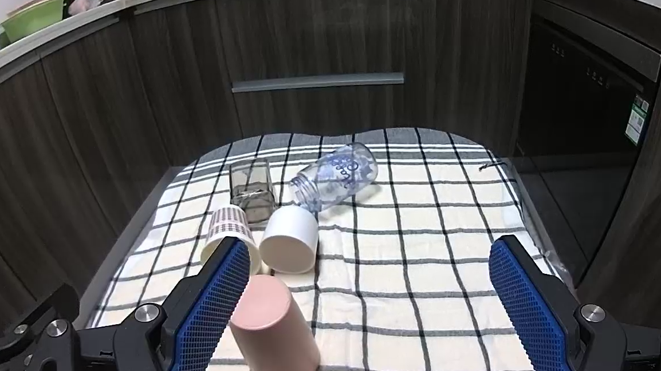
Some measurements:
A gripper closing on the white cup located at (x=288, y=244) needs an opening of about 6 centimeters.
The depth at the pink cup located at (x=272, y=334) is 24 centimeters.
The direct distance between the white cup located at (x=288, y=244) and the pink cup located at (x=272, y=334) works out to 15 centimeters.
